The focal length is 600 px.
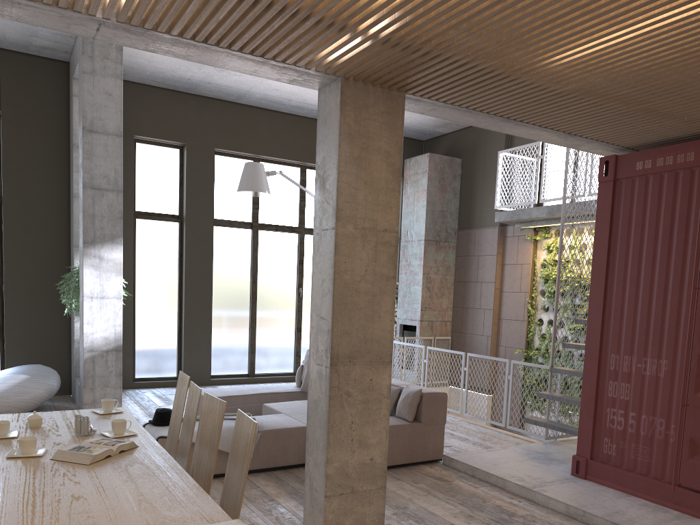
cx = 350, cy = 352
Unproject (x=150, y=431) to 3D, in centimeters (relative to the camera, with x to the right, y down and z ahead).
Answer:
(-188, 75, 566)

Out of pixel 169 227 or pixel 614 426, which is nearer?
pixel 614 426

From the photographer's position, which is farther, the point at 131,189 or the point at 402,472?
the point at 131,189

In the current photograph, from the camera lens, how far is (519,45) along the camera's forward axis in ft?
11.2

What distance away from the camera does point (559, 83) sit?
13.0ft

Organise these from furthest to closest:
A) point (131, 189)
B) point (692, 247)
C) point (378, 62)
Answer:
point (131, 189) > point (692, 247) > point (378, 62)

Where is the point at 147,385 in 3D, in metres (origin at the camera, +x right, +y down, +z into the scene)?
(-3.56, 0.58, 10.52)

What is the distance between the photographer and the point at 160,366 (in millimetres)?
10794

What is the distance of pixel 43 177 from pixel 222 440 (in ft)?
19.6

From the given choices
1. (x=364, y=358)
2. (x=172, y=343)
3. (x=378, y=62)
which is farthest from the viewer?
(x=172, y=343)

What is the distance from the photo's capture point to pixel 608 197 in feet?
18.4

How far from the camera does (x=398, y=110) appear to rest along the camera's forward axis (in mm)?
4236

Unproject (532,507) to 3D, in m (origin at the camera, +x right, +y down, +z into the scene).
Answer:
(1.62, 1.37, 5.33)

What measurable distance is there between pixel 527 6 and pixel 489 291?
850 centimetres

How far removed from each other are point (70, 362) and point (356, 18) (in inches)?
317

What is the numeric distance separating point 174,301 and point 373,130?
293 inches

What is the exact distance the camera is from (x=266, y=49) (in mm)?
3576

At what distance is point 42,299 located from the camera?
9262 mm

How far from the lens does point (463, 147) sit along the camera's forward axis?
464 inches

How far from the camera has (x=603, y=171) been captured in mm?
5627

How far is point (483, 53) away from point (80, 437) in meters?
3.34

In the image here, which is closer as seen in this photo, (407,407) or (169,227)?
(407,407)

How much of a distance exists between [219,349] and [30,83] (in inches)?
203
